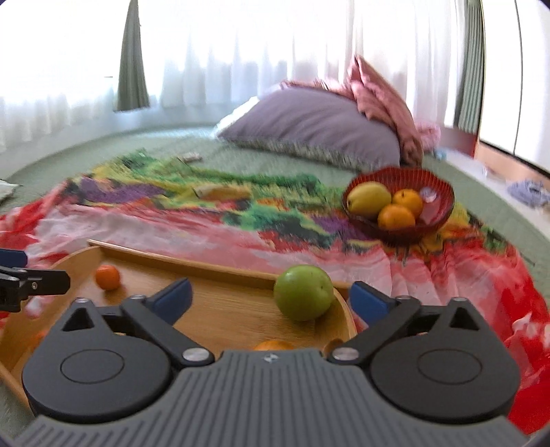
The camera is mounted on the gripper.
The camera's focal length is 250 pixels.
The distance from the camera to the spot at pixel [426, 29] is 102.3 centimetres.
Checking the spot at pixel [385, 183] against the spot at pixel [154, 235], the one with less depth is the spot at pixel [154, 235].
From the viewpoint of this photo, the spot at pixel [394, 289] is 27.5 centimetres away.
Looking at the spot at pixel [220, 317] and the spot at pixel [293, 199], the one further back is the spot at pixel [293, 199].
